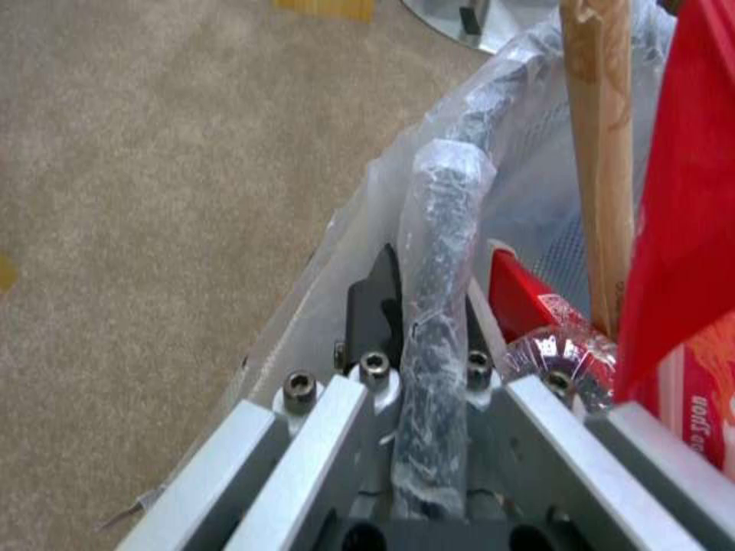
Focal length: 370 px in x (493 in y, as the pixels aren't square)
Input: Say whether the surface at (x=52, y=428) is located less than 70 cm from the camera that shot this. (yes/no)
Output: yes
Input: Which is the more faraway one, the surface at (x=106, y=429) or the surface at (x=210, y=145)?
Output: the surface at (x=210, y=145)
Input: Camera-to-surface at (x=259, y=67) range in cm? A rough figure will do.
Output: 75 cm
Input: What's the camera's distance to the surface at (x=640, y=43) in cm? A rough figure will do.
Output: 13 cm
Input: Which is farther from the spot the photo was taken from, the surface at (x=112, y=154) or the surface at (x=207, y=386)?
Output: the surface at (x=112, y=154)
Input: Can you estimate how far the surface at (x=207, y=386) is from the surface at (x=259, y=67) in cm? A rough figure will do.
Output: 51 cm
